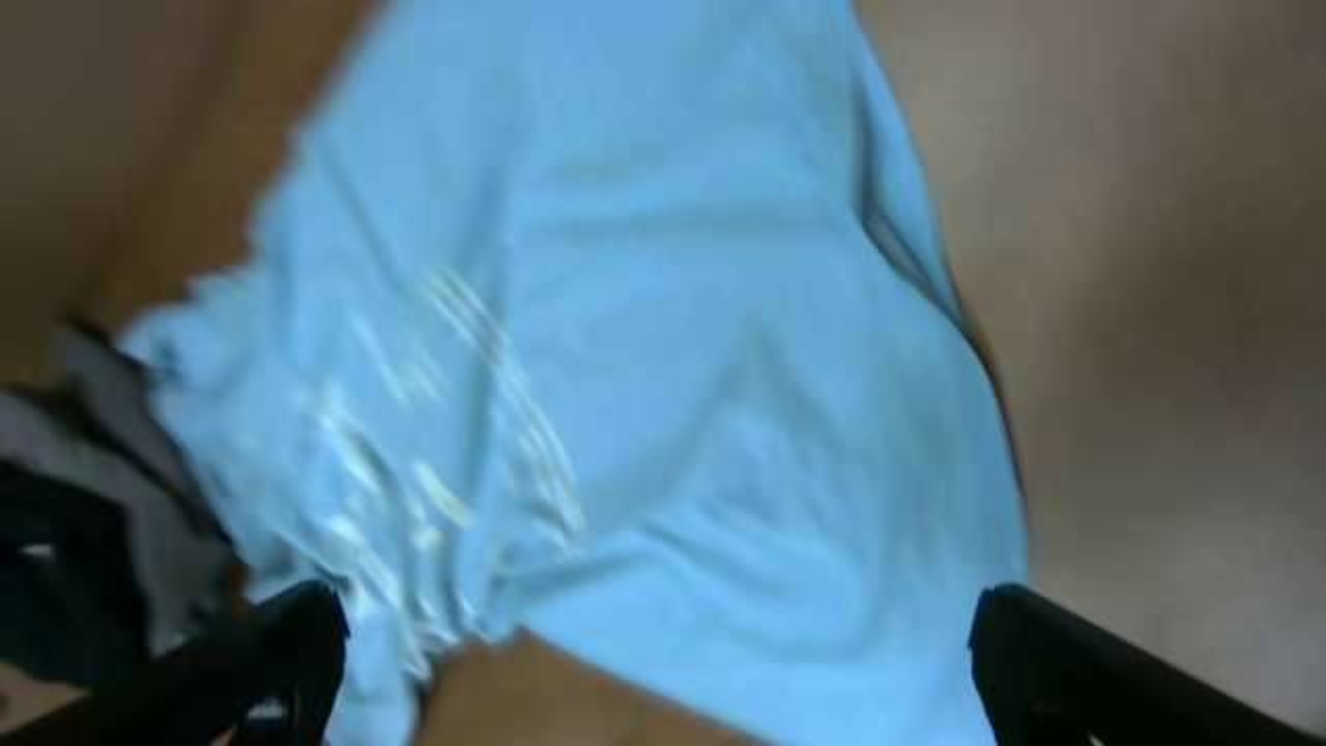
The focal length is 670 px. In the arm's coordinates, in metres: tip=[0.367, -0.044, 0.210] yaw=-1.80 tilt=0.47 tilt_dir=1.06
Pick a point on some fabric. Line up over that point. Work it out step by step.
Fabric: at (572, 396)
Spot straight below the gripper: (887, 312)
Error right in the picture ≈ -0.162 m
Error up in the picture ≈ -0.064 m
Picture right, in the arm's axes = (cos(yaw), sin(yaw)) = (cos(-1.80), sin(-1.80)) = (-0.227, -0.974)
Picture up, in the arm's axes = (-sin(yaw), cos(yaw)) = (0.974, -0.227)
Move = error right * picture right + error up * picture up = -0.162 * (-0.227, -0.974) + (-0.064) * (0.974, -0.227) = (-0.026, 0.172) m
New position = tip + move = (0.367, -0.044) + (-0.026, 0.172) = (0.341, 0.128) m
Distance to move = sqrt((-0.026)^2 + 0.172^2) = 0.174 m
Lined up to begin with (within 0.02 m)? 0.174 >= 0.02, so no
